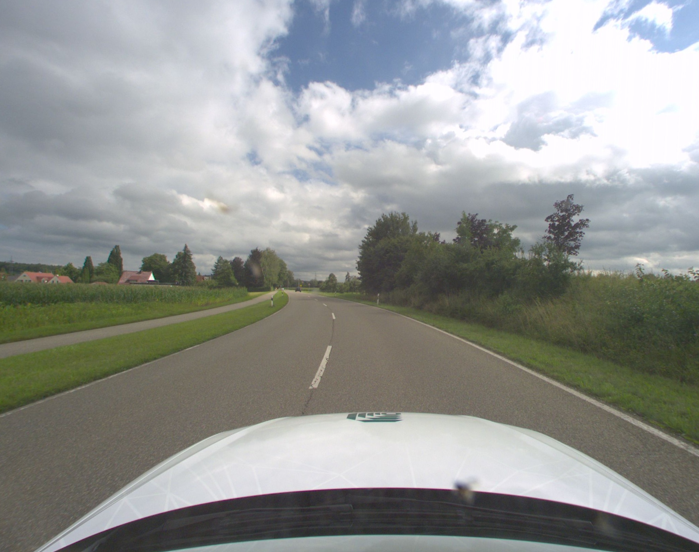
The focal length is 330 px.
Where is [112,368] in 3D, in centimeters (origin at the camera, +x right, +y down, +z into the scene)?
(-458, 178, 670)

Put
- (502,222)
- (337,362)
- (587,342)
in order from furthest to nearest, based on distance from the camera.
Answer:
(502,222) > (587,342) > (337,362)

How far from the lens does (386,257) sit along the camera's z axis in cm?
3616

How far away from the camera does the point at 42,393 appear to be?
522cm

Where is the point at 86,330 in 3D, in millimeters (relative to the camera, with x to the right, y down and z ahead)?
(-10785, 2237, 14332)

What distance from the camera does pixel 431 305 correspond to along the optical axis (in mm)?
20229

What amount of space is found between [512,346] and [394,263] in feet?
91.1

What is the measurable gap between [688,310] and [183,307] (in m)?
29.0

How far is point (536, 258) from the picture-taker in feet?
39.8

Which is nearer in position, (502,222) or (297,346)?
(297,346)

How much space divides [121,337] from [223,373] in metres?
7.28

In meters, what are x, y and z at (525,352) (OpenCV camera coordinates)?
(3.86, 1.65, 6.93)

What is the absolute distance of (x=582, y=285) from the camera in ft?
38.3

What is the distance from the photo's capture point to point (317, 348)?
28.9 ft

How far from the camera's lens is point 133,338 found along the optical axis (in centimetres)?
1134

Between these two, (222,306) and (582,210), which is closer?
(582,210)

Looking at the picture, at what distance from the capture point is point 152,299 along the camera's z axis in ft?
89.5

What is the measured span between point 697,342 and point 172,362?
1023cm

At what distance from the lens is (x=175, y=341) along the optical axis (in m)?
10.4

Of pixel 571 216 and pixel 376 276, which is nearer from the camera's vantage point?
pixel 571 216

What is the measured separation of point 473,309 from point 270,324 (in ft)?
30.1

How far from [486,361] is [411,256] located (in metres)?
23.3

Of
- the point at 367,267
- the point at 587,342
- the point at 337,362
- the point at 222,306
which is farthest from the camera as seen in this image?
the point at 367,267
